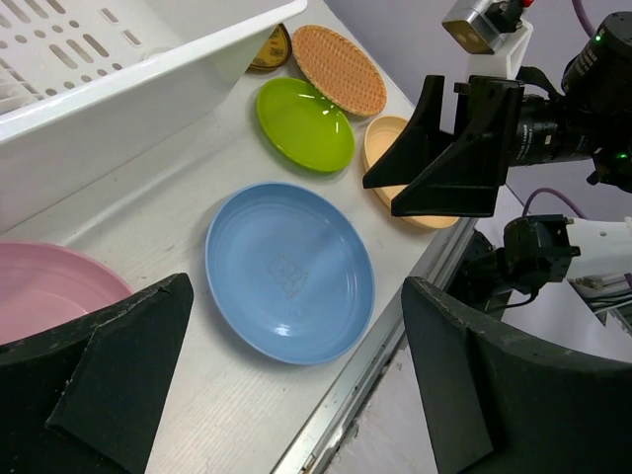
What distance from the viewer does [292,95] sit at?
538 millimetres

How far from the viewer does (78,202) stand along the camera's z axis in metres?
0.341

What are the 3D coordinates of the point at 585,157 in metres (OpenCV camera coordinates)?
(0.243, -0.073, 0.336)

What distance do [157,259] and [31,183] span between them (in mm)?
127

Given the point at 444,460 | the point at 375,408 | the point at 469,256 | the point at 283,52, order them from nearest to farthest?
the point at 444,460, the point at 375,408, the point at 283,52, the point at 469,256

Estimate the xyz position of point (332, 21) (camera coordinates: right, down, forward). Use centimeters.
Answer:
(4.3, -39.5, 69.2)

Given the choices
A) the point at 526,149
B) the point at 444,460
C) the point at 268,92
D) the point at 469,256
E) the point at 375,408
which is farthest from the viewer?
the point at 469,256

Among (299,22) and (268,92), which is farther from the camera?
(299,22)

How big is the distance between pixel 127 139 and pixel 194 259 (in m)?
0.124

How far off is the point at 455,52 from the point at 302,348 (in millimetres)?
596

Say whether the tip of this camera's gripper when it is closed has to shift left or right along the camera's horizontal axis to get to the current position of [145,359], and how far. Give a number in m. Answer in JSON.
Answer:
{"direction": "left", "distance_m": 0.042}

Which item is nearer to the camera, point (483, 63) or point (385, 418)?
point (483, 63)

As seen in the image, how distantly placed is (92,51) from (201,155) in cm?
14.6

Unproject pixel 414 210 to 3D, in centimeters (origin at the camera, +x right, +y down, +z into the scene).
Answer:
(8.6, -2.4, 31.7)

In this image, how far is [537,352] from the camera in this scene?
7.4 cm

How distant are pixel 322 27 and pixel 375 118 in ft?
0.593

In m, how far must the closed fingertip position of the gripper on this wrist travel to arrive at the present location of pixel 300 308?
0.270

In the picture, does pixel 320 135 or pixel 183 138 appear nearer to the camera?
pixel 183 138

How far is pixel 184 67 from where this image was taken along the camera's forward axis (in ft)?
0.822

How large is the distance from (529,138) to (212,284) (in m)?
0.299

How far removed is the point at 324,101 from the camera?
56.1cm

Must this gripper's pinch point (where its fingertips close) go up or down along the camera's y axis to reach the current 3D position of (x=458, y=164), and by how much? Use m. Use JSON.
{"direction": "up", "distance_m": 0.076}

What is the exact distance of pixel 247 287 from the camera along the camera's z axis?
1.294 feet

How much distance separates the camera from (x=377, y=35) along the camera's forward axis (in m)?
0.737

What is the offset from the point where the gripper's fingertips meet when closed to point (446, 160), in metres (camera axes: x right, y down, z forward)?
(0.112, -0.078, 0.147)

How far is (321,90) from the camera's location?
0.550 metres

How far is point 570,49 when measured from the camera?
23.67 inches
